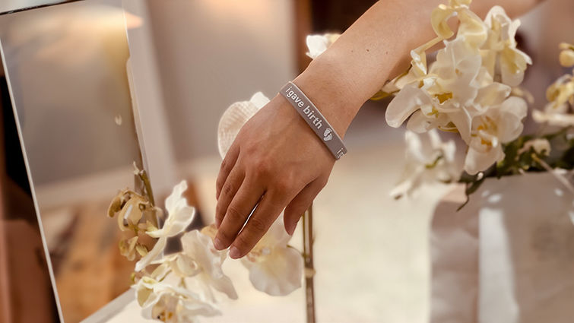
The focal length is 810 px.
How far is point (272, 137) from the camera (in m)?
0.592
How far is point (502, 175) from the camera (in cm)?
82.6
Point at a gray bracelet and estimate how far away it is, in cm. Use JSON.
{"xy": [314, 119], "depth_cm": 59.7}
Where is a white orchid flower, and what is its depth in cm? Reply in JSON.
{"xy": [441, 93], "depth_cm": 64.4}
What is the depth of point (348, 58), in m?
0.626
